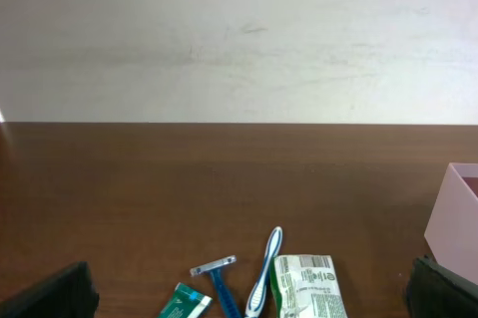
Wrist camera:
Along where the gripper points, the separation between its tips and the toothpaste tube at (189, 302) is 12.4cm.
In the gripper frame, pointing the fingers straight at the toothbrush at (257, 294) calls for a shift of 0.4cm right and 15.3cm down.
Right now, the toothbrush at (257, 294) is 20.0cm from the gripper tips.
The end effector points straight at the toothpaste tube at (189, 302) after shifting 5.5cm left and 15.7cm down.
